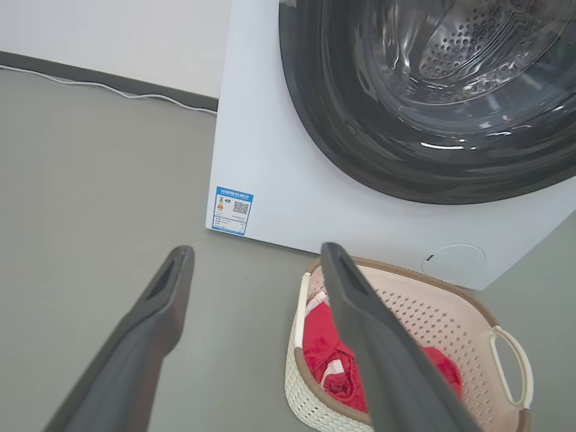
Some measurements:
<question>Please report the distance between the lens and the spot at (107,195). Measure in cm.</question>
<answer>64.3 centimeters</answer>
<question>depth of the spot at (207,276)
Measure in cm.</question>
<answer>56.5 centimeters</answer>
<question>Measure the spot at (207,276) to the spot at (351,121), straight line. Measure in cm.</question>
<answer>35.1 centimeters</answer>
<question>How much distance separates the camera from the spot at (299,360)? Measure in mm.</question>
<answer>352 millimeters</answer>
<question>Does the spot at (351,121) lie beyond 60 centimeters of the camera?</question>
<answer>No</answer>
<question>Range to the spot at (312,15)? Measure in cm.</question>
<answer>34.9 centimeters</answer>
